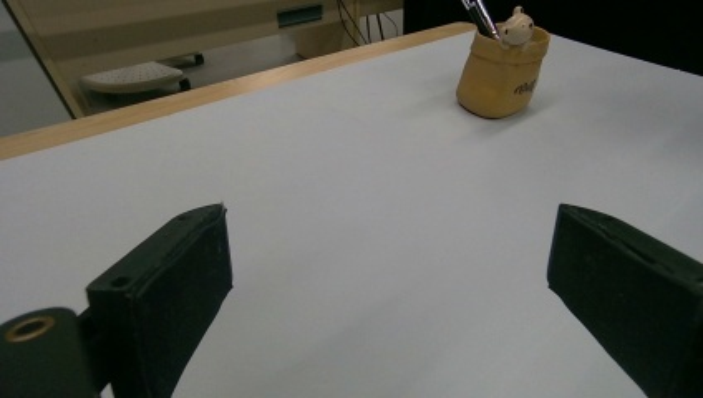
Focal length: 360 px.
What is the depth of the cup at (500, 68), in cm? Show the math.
True span ≈ 7.5 cm
Edge pixels: (467, 57), (536, 80)
Span in the image = √((536 - 467)² + (80 - 57)²) = 73 px
Distance from the camera = focal length × true span / span in the image = 360 × 7.5 / 73 = 37.0 cm
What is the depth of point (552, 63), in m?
0.503
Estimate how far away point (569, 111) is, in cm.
39.9
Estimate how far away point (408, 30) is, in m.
1.488
